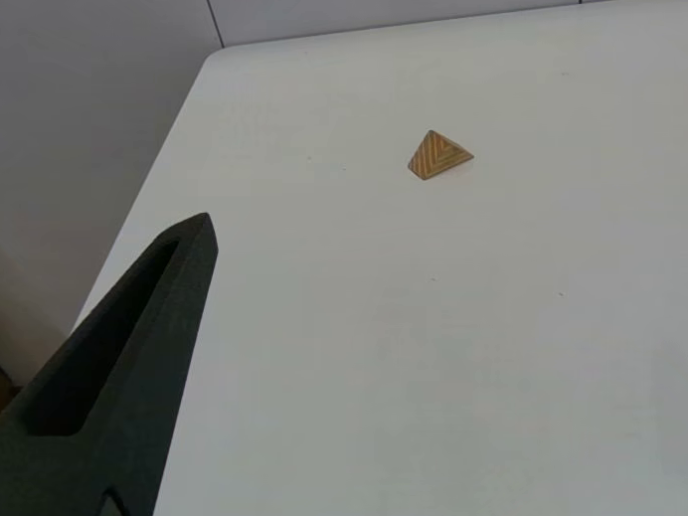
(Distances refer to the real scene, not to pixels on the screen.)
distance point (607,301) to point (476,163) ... 168 millimetres.
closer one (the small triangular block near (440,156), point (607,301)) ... Point (607,301).
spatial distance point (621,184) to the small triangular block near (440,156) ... 136 millimetres.
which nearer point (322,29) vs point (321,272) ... Point (321,272).
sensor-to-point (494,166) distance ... 481 millimetres.
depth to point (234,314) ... 418 millimetres.
